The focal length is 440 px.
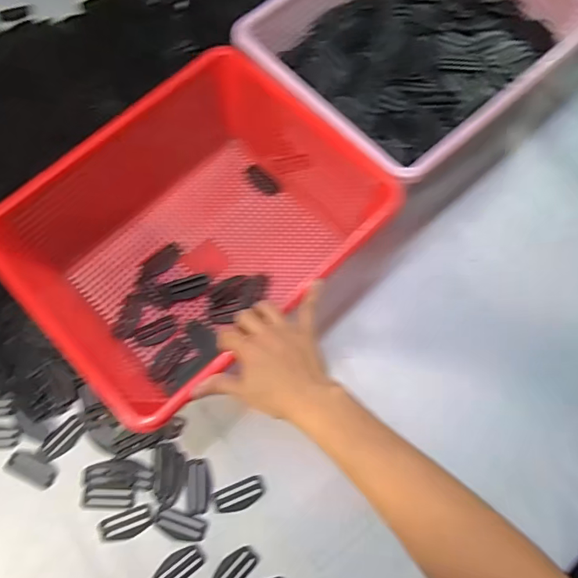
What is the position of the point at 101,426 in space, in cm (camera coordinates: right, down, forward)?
(-23.0, 16.7, 51.4)

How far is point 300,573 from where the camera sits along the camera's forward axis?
46.0cm

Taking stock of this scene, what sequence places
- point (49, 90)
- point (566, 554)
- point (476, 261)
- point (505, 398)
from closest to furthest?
point (566, 554), point (505, 398), point (476, 261), point (49, 90)

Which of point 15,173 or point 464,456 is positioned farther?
point 15,173

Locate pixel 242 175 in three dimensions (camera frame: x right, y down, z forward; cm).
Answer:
(-7.0, -16.5, 65.7)

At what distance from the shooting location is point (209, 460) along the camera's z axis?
1.636 feet

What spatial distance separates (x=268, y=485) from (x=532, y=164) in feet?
1.840

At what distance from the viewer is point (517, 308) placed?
23.47 inches

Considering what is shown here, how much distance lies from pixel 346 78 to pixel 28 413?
1.968 feet

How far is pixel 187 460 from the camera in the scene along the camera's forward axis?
19.64 inches

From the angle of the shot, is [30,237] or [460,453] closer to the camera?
[30,237]

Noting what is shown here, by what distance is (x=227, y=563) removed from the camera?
1.506ft

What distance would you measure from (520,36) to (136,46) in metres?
0.591

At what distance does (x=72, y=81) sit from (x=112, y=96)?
105 mm

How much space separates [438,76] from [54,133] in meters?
0.560

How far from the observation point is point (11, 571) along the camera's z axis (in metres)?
0.451

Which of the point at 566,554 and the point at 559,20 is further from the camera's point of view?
the point at 559,20

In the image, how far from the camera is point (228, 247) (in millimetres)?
611

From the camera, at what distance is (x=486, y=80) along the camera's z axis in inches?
24.95

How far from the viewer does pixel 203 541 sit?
46.7cm

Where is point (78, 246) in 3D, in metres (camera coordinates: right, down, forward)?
(-0.273, -0.055, 0.560)

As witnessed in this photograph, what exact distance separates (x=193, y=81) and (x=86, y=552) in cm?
57.8

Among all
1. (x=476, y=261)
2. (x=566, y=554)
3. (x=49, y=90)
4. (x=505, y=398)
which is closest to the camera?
(x=566, y=554)
